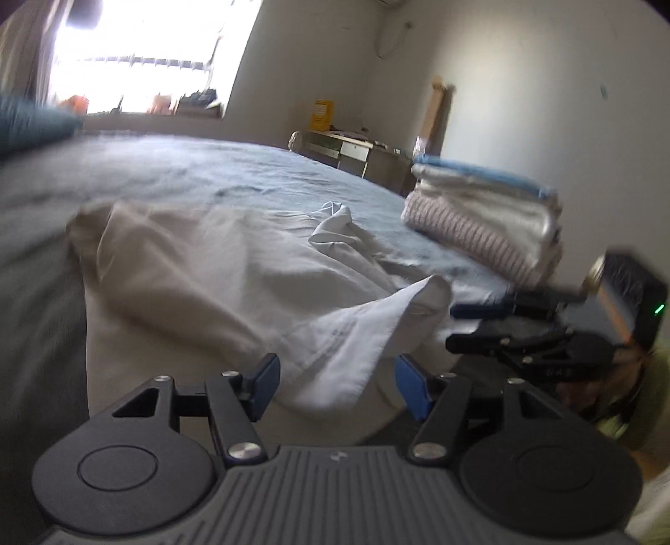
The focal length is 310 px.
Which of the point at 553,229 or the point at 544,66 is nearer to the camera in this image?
the point at 553,229

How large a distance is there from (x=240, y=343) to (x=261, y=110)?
7.940ft

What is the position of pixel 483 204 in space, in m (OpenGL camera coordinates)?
(0.279, 0.159, -0.542)

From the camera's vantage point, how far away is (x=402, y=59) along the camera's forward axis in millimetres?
2085

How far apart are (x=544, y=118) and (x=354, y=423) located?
6.776 feet

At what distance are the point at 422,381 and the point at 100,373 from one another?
7.16 inches

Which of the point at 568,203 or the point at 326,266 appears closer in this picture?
the point at 326,266

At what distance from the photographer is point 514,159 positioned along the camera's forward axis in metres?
1.612

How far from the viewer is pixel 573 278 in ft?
4.697

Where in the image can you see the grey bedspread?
(217, 175)

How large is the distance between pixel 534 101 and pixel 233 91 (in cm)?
208.9

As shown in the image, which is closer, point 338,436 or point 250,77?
point 338,436

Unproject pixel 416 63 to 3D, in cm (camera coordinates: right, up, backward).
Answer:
(64.0, 181.4, -200.5)

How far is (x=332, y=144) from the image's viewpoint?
7.163ft

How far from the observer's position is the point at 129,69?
5.815 ft

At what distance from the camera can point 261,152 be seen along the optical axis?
1285mm

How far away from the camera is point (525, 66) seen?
138.7 cm

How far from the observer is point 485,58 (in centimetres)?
158.1
